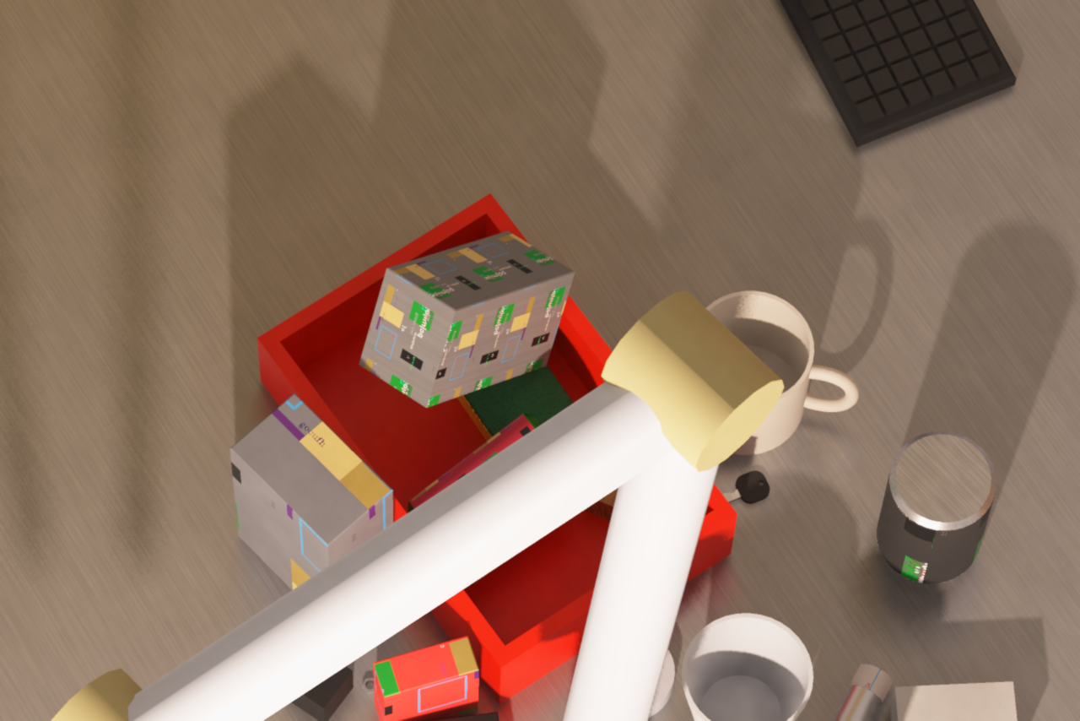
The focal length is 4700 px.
<question>What is the direct line distance between the can @ (936, 507) and the box @ (428, 683)? A rough figure will do. Don't use digits.</question>
<answer>thirty-seven centimetres</answer>
<question>How far away from the viewer does the box @ (428, 683) sit? A rough figure will do. Don't use digits.</question>
<answer>three hundred nineteen centimetres</answer>
<question>Between the surface at (323, 317) and the surface at (402, 672), how far is it? A rough figure will do. Don't use digits.</question>
<answer>twenty-eight centimetres</answer>
